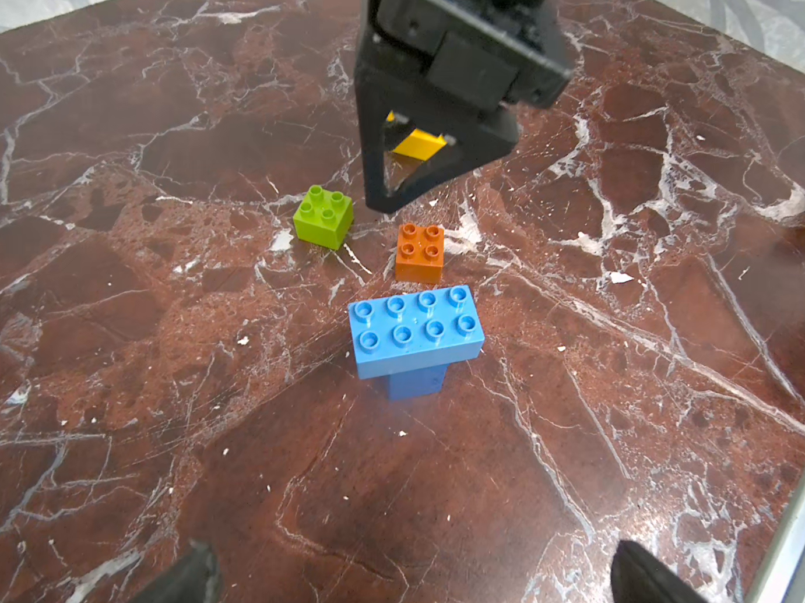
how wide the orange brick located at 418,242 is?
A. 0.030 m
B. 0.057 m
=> A
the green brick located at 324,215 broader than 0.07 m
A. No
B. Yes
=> A
